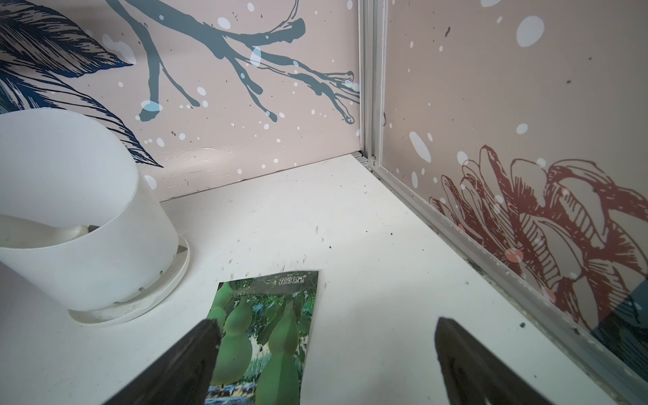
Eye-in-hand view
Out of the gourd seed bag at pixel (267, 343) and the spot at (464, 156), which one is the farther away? the spot at (464, 156)
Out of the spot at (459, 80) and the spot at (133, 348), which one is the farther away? the spot at (459, 80)
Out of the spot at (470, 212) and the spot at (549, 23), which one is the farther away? the spot at (470, 212)
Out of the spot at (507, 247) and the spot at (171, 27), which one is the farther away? the spot at (171, 27)
